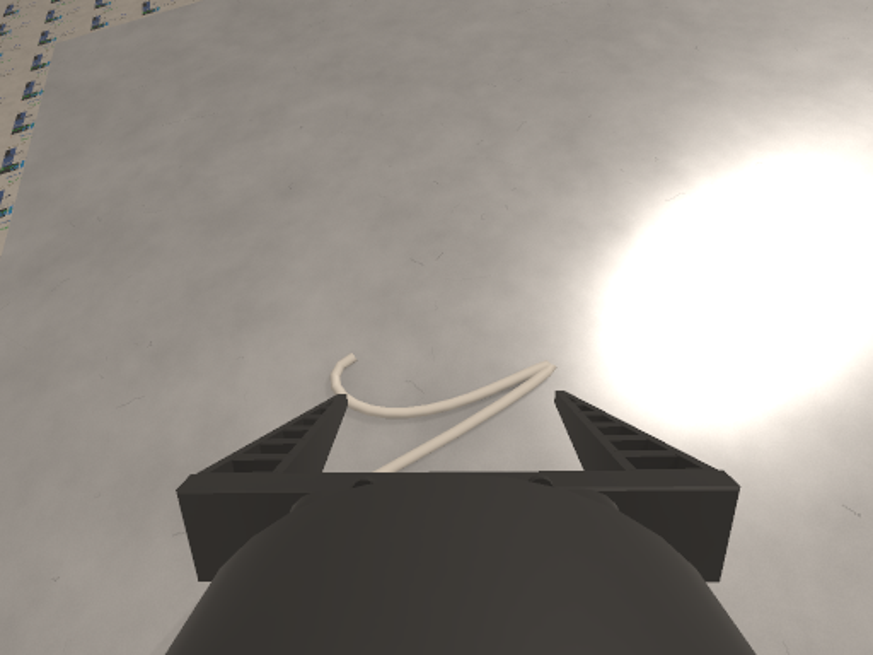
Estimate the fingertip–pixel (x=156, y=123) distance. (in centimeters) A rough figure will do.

Measured at the fingertips, my distance to pixel (x=156, y=123) is 43 cm.

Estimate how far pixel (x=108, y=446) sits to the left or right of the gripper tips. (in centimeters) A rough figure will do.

Compared with the fingertips, pixel (x=108, y=446) sits off to the side by 19 cm to the left.

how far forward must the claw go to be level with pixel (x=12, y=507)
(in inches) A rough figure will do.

Projected onto the approach axis, the distance from the fingertips to pixel (x=12, y=507) comes to 2 in.

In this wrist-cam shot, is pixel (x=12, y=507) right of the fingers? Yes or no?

no

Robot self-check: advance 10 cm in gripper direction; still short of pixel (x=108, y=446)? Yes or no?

no

